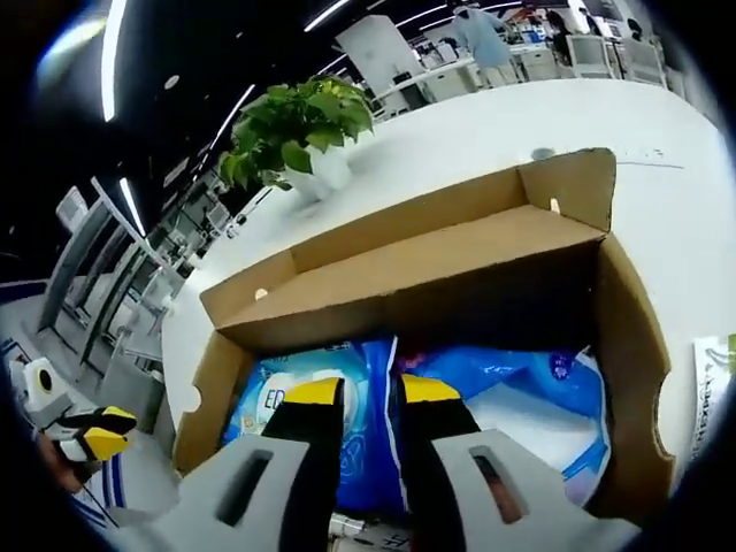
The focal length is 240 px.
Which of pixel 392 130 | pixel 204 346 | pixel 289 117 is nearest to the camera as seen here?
pixel 289 117

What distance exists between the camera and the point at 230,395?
0.181 m

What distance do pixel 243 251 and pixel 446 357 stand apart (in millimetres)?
725

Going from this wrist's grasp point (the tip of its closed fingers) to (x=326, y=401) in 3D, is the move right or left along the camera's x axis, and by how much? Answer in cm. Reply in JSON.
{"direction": "left", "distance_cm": 2.7}

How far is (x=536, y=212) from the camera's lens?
146 millimetres

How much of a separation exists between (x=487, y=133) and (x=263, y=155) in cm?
43.2

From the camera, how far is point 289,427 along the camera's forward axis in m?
0.059

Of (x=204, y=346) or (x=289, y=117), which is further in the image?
(x=204, y=346)

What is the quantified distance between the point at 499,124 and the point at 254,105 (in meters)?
0.469

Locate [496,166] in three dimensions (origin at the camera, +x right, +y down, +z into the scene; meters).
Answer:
(0.175, -0.146, 0.279)

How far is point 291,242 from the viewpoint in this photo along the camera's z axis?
0.480m

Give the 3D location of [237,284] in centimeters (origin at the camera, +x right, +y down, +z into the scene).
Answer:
(-14.1, 1.3, 23.2)

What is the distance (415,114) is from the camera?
70.9 centimetres

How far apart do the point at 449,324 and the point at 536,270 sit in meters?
0.051

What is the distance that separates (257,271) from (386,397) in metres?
0.216

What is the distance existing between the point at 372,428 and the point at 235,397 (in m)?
0.158

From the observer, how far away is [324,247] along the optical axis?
11.53 inches

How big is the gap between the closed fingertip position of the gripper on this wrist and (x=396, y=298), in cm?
4.6

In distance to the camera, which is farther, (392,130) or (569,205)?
(392,130)

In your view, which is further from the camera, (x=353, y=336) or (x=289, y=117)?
(x=289, y=117)

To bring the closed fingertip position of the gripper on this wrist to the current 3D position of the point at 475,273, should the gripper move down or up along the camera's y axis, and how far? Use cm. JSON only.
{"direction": "up", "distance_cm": 5.5}

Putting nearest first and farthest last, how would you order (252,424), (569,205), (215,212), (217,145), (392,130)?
(569,205), (252,424), (392,130), (215,212), (217,145)

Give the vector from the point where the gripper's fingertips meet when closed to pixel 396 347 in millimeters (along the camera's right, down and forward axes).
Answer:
(4, -14, 0)

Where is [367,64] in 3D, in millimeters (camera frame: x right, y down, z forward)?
(-37, -4445, 3790)

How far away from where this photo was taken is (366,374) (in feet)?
0.422

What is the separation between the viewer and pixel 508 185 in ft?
0.635

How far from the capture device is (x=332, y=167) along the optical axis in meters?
0.516
